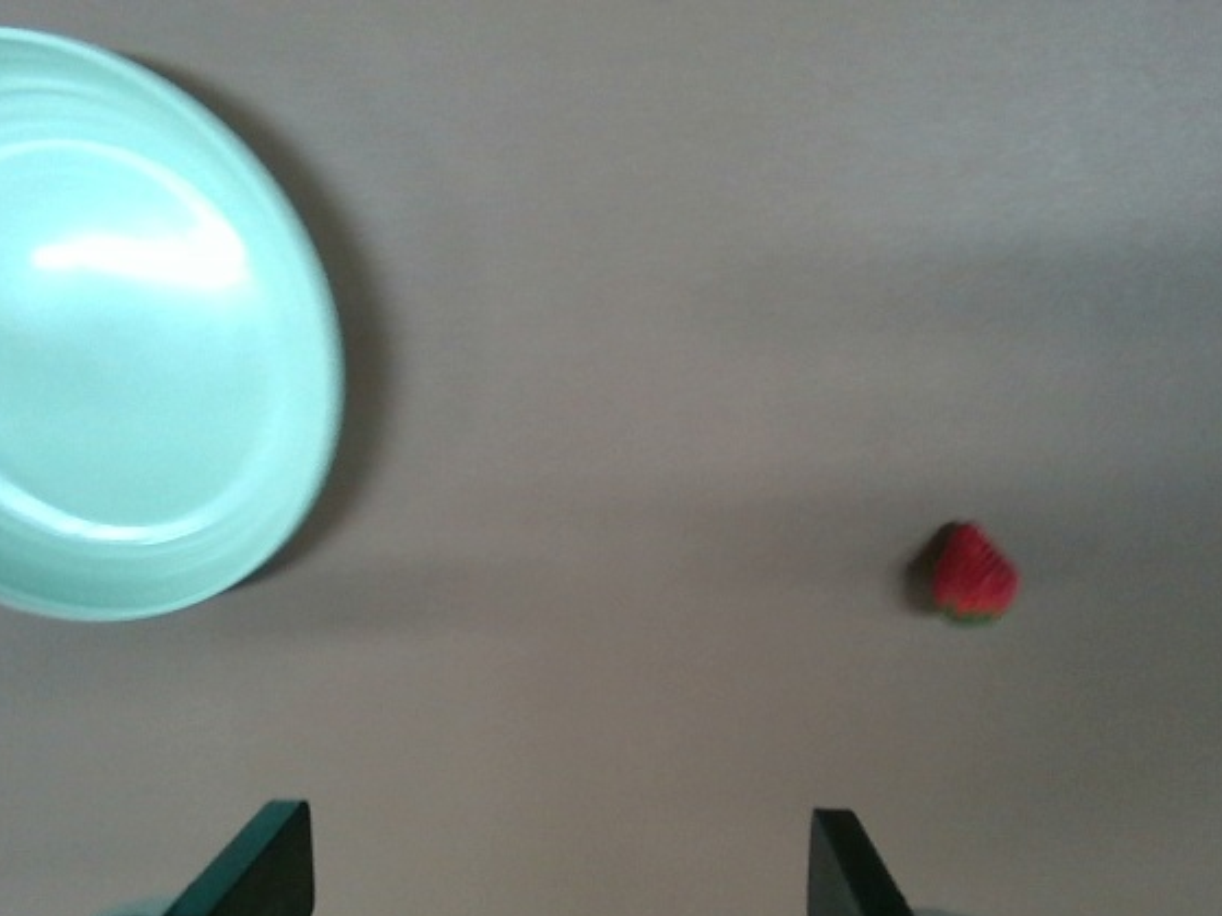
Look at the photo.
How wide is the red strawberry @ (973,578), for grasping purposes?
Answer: about 31 mm
